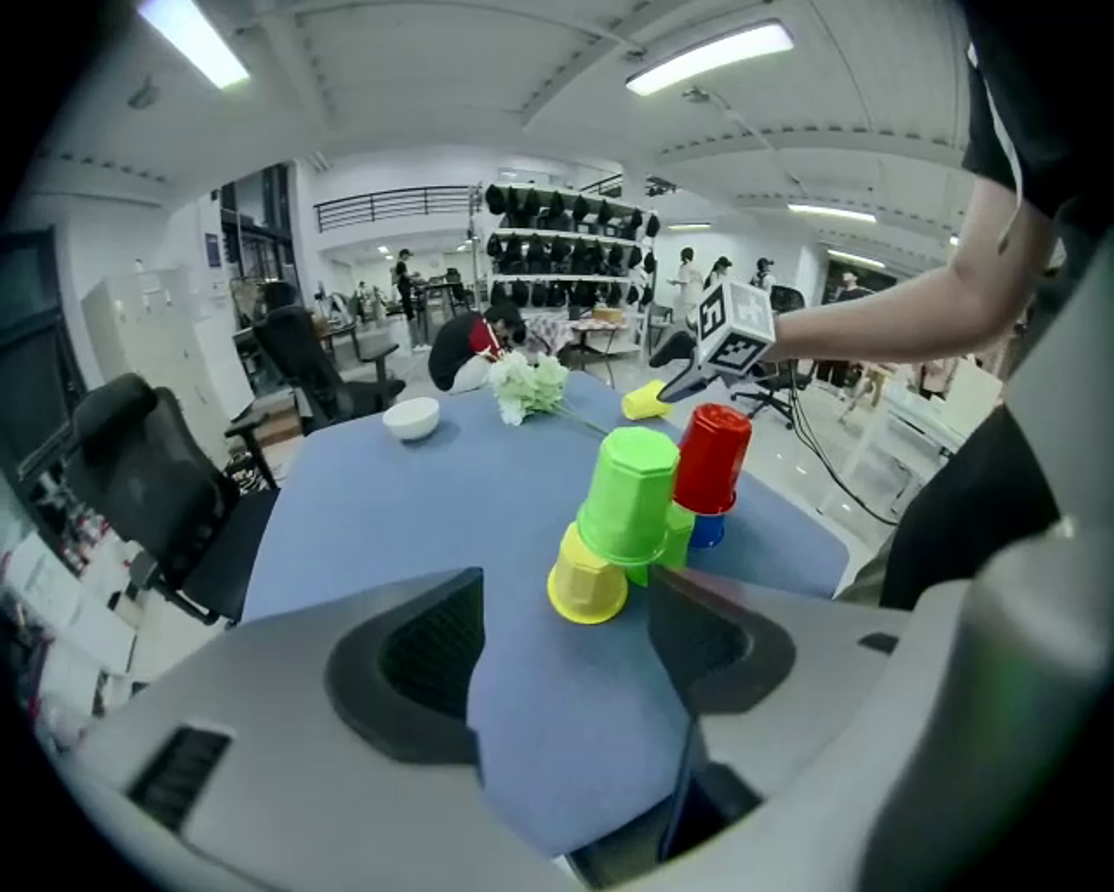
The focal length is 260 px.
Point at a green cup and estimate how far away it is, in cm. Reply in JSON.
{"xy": [620, 518], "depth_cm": 16.0}
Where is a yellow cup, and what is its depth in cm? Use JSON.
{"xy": [585, 586], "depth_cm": 18.2}
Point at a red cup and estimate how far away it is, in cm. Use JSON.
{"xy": [714, 445], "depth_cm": 18.9}
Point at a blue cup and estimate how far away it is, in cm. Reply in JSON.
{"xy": [709, 528], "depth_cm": 25.0}
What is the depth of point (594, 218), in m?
2.232
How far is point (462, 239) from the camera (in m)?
4.203
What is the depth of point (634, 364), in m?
3.145
